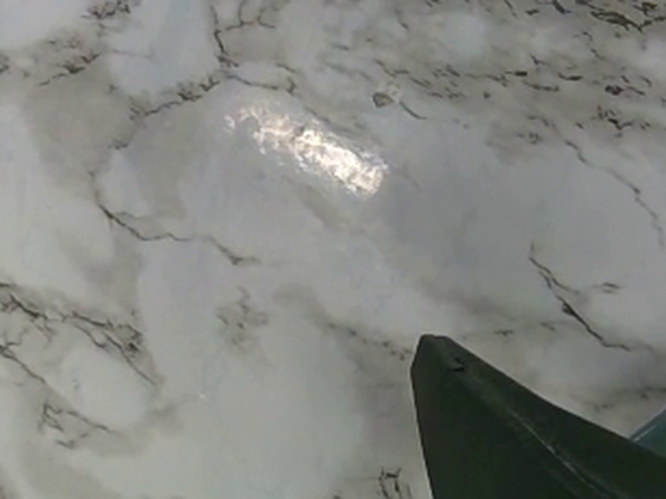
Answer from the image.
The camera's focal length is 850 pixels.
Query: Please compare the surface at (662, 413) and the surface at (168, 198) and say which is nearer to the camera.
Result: The surface at (662, 413)
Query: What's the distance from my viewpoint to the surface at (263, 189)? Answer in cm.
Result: Approximately 22.6 cm
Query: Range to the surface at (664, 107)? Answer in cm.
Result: Approximately 18.3 cm
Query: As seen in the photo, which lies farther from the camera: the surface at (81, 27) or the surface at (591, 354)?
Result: The surface at (81, 27)
